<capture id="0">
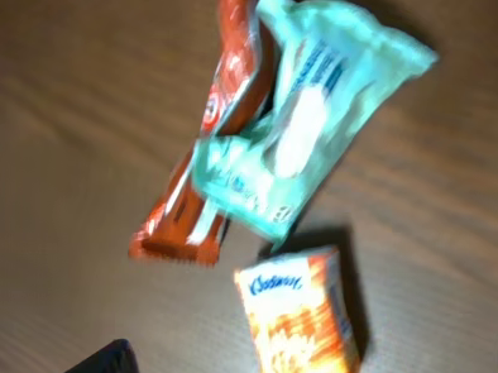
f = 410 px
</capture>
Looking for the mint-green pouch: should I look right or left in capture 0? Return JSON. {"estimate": "right"}
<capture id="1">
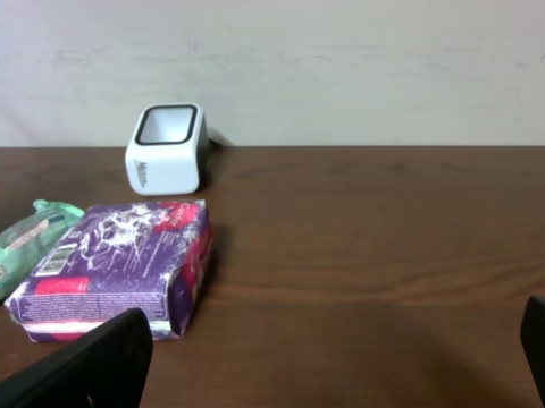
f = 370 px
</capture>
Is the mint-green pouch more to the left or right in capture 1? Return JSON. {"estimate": "left"}
